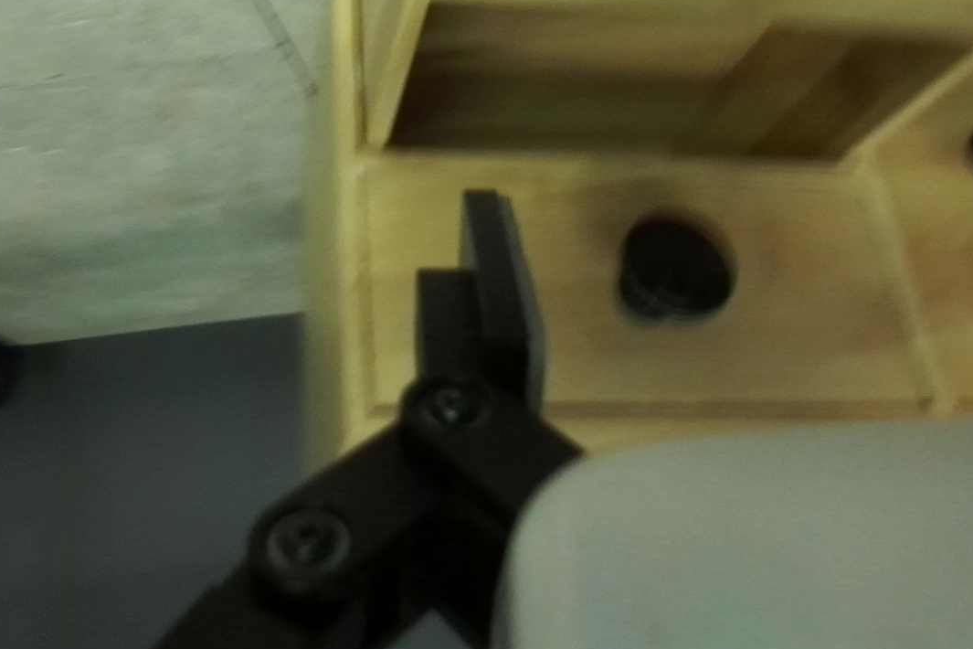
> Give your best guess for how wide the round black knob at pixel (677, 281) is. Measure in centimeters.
3.0 centimeters
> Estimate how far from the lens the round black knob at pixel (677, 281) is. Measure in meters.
0.268 meters
